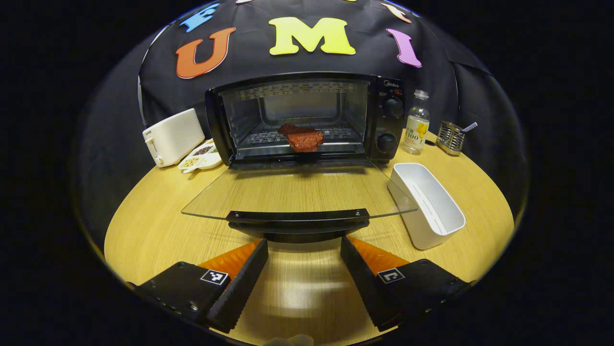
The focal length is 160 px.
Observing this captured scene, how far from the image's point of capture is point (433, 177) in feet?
0.55

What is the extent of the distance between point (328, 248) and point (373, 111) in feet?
0.75

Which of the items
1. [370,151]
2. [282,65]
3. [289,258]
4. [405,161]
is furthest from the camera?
[282,65]

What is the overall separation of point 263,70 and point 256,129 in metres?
0.28

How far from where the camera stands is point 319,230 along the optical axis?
12.2 cm

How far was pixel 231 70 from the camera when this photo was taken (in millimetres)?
372

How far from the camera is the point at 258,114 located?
1.281 ft

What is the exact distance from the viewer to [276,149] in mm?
274

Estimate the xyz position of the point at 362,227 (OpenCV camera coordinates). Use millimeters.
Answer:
(50, 51, 122)

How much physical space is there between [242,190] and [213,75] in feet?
1.72

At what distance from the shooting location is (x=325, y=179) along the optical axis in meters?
0.26

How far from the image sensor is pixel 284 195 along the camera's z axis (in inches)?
9.05

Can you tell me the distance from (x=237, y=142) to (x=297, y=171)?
0.14 metres

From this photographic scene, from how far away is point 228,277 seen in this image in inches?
2.60

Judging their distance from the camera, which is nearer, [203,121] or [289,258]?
[289,258]

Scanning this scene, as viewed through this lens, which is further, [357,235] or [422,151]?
[422,151]

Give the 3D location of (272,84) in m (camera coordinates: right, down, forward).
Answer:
(-0.050, -0.157, 0.189)

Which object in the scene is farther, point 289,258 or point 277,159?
point 277,159

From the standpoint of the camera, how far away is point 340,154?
264 millimetres

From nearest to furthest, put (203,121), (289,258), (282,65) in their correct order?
(289,258), (282,65), (203,121)

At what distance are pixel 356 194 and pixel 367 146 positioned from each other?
0.10 meters

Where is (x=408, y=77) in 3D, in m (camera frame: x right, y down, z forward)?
(0.433, -0.473, 0.399)

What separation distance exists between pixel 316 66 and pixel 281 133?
35.8 cm
